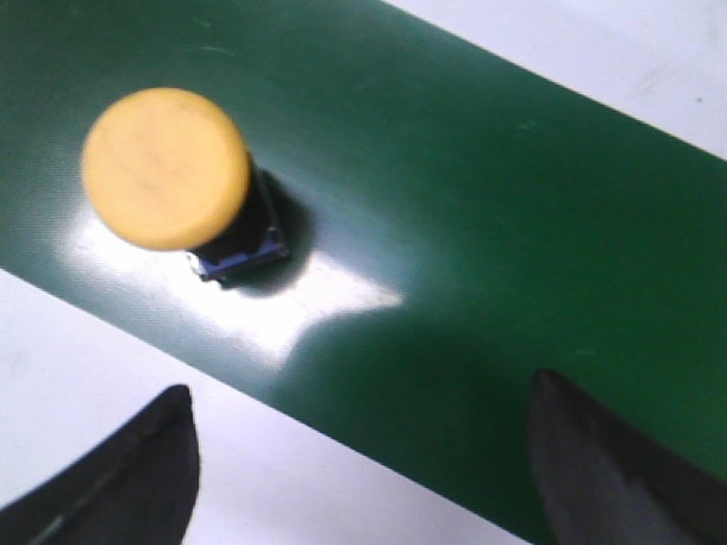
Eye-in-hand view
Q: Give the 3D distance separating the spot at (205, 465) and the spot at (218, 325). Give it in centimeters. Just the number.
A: 9.6
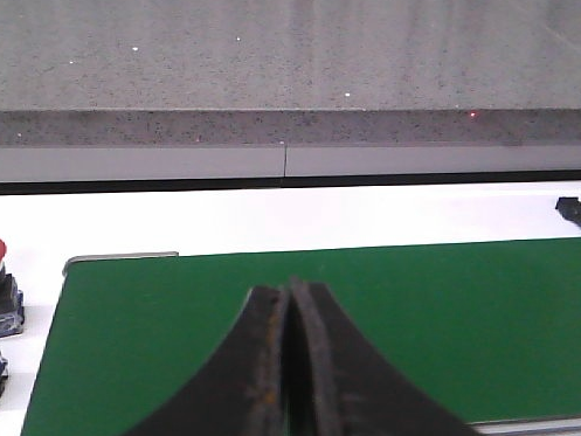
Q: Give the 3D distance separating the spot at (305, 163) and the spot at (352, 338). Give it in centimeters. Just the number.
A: 52.6
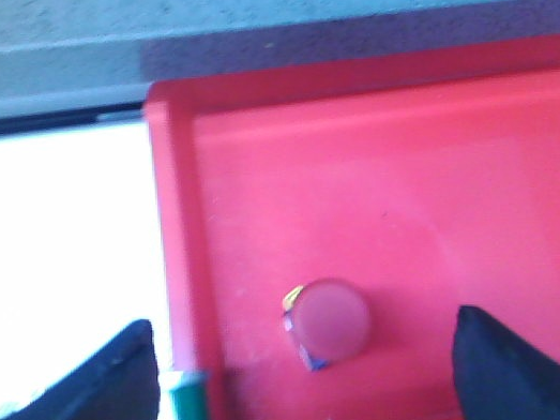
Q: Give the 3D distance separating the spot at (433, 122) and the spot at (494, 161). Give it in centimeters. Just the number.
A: 4.9
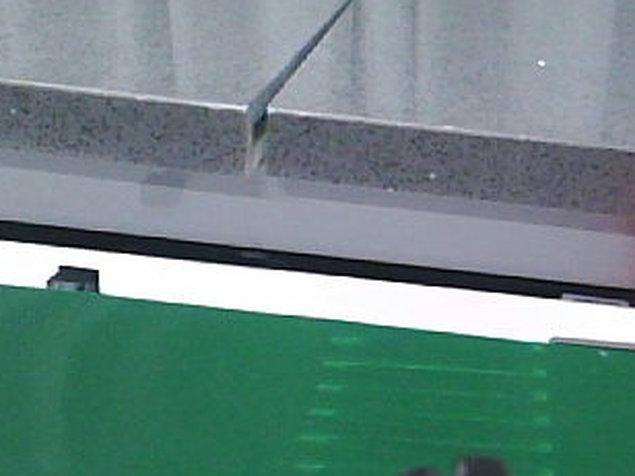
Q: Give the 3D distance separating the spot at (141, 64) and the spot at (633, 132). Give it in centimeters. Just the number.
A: 28.4
